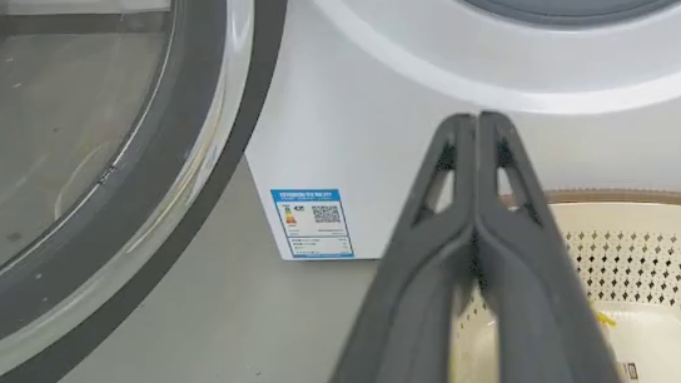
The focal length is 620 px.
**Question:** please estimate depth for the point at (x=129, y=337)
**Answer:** ~73 centimetres

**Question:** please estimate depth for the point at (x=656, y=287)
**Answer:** ~59 centimetres

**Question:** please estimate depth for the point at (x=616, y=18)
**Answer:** ~45 centimetres

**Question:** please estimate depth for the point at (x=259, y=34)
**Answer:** ~42 centimetres

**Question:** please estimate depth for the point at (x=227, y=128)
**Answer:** ~32 centimetres

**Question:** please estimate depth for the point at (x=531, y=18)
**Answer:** ~47 centimetres

